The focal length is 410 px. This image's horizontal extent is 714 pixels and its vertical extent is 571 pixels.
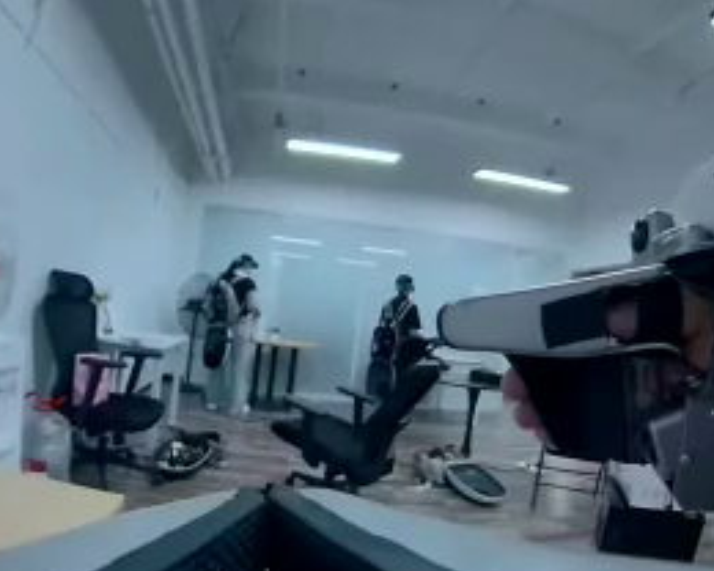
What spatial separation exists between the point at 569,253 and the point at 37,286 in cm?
576.6

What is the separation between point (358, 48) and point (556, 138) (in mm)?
2843

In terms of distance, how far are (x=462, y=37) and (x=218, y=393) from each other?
13.937 ft

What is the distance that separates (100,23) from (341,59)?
2.746m

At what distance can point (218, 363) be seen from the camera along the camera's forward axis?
3.803m

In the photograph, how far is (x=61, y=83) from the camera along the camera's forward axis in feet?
5.468

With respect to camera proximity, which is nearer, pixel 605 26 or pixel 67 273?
pixel 67 273

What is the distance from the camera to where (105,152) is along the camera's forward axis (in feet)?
7.752

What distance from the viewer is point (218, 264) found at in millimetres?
4673

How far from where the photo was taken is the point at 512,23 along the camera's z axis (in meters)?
3.481

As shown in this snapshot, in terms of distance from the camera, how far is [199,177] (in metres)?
4.732

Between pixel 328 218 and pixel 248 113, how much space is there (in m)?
1.694

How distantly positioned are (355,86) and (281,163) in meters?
1.281

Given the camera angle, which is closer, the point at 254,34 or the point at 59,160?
the point at 59,160

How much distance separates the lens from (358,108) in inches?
187.26

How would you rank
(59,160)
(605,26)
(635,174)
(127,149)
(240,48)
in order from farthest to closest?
(635,174) → (240,48) → (605,26) → (127,149) → (59,160)

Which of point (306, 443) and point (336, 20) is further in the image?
point (336, 20)

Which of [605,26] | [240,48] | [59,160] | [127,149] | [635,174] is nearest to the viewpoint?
[59,160]

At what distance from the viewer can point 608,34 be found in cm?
339.4

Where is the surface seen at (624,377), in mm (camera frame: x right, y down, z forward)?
(137, 45, 201)

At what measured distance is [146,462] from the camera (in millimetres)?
2105

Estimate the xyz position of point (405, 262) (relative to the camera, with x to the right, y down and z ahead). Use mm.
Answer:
(579, -277, 5063)

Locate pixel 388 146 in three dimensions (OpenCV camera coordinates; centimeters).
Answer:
(44.1, -176.7, 526.7)
